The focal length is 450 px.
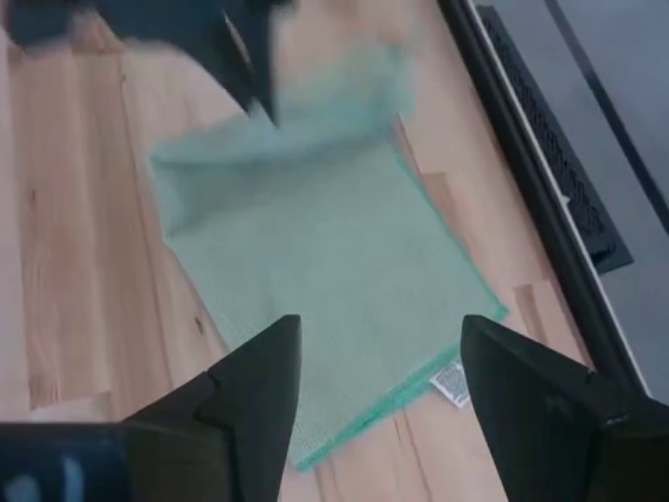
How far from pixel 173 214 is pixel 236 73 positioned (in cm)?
13.3

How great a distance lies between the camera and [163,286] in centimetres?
31.1

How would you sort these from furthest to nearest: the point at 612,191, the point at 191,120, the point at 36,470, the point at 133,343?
the point at 612,191
the point at 191,120
the point at 133,343
the point at 36,470

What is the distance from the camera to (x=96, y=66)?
359mm

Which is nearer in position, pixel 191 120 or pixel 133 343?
pixel 133 343

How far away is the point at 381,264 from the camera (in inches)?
14.06

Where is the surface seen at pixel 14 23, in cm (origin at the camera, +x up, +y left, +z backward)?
(10.0, 14.0, -19.8)

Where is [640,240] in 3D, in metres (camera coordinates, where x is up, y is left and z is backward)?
(0.037, -1.090, -1.578)

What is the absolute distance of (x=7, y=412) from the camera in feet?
0.87

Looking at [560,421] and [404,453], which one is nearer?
[560,421]

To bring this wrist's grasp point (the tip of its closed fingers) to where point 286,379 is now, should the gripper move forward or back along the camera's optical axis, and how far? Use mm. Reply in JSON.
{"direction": "back", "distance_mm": 25}

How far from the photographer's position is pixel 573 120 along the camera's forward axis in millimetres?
1720

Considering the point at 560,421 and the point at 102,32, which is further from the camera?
the point at 102,32

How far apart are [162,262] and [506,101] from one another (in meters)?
0.35

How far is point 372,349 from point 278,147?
0.589 ft

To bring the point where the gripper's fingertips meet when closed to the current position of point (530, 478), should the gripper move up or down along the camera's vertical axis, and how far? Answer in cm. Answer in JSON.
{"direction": "down", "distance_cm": 1.9}

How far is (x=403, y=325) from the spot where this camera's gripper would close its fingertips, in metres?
0.24

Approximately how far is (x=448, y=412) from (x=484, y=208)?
0.18m

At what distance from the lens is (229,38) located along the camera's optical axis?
0.752 feet

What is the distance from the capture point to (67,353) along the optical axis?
0.28 metres

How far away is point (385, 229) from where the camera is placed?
1.210ft

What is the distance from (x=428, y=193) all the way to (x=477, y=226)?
0.170 feet

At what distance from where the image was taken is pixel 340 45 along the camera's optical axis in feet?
1.41

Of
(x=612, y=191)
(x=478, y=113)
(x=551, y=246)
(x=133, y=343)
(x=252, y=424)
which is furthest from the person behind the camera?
(x=612, y=191)

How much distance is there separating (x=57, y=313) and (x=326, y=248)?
0.19 metres

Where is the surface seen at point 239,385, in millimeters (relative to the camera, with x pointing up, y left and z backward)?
(-20, 14, -68)

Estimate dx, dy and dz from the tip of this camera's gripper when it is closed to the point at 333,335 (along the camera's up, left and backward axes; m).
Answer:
(-0.042, 0.012, -0.218)
